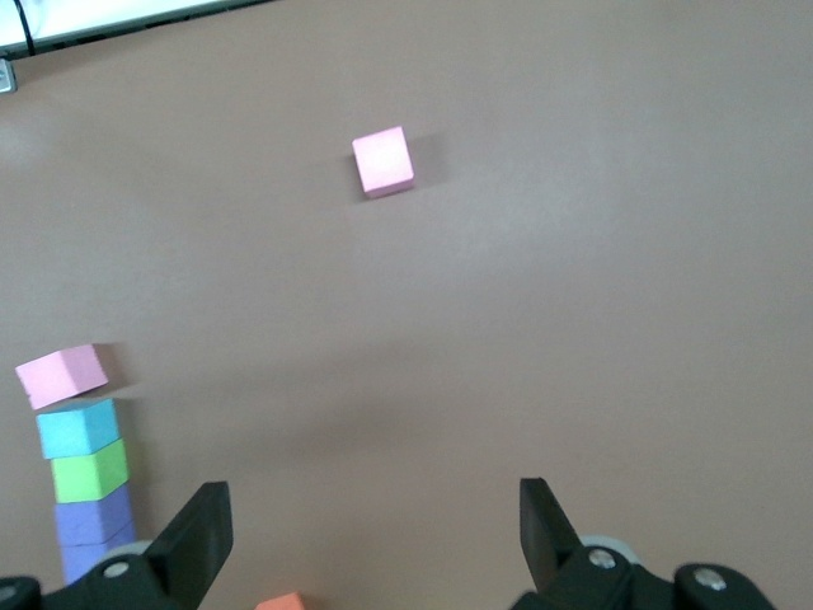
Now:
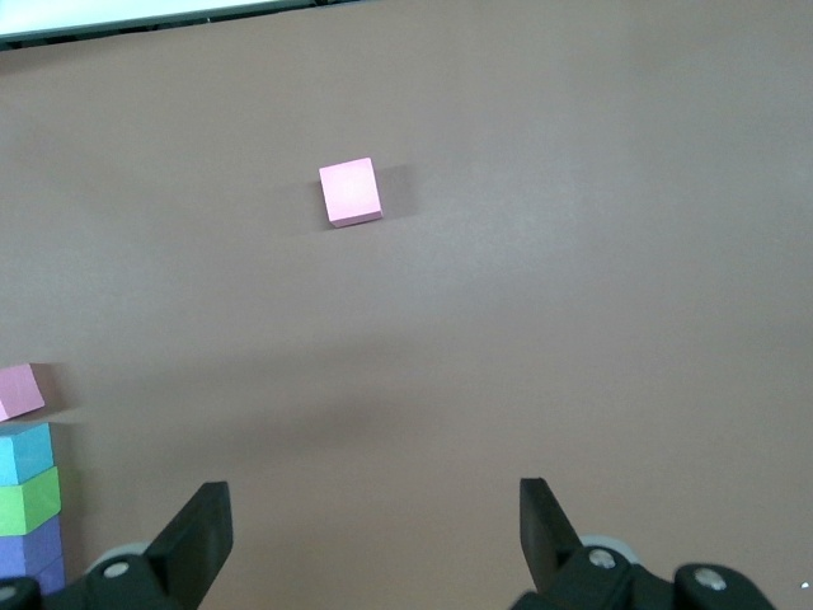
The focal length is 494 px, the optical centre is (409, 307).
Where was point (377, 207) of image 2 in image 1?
[410, 176]
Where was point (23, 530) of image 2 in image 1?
[98, 496]
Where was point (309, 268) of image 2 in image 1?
[346, 240]
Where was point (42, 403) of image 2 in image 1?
[105, 380]
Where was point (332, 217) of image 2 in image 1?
[366, 188]
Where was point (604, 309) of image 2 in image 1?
[637, 264]
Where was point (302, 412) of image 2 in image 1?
[347, 378]
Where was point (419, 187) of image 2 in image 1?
[449, 154]
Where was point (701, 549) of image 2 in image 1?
[745, 498]
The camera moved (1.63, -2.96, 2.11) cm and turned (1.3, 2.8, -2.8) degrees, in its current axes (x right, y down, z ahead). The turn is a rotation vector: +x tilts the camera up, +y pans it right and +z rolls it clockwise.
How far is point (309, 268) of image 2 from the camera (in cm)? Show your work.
Same point in image 1: (346, 240)
Lens distortion: small
Corrected for the turn = (346, 240) rotated by (-1.3, -2.8, 2.8) degrees = (325, 247)
Parallax in y = 247 - 268 = -21 px
Pixels from centre = 247 - 307 = -60 px
Depth = (focal length * move down - pixels from centre * move ahead) / parallax = (494 * (-2.96) - (-60) * 2.11) / (-21) = (-1462.24 - (-126.6)) / (-21) = -1335.64 / (-21) = 63.6 cm
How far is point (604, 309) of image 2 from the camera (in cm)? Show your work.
Same point in image 1: (637, 264)
Lens distortion: small
Corrected for the turn = (637, 264) rotated by (-1.3, -2.8, 2.8) degrees = (610, 286)
Parallax in y = 286 - 309 = -23 px
Pixels from centre = 286 - 307 = -21 px
Depth = (focal length * move down - pixels from centre * move ahead) / parallax = (494 * (-2.96) - (-21) * 2.11) / (-23) = (-1462.24 - (-44.31)) / (-23) = -1417.93 / (-23) = 61.6 cm
